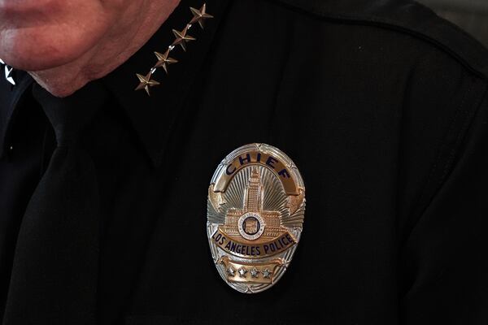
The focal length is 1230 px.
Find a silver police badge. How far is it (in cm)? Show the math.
Position in the image: (255, 217)
Endpoints: (247, 292), (262, 144)
Span in pixels = √((262 - 247)² + (292 - 144)²) = 149 px
Actual span ≈ 7.4 cm
Distance = focal length × actual span / span in pixels = 1230 × 7.4 / 149 = 61.1 cm
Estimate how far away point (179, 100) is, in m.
0.631
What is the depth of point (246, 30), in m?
0.653
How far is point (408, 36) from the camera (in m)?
0.647
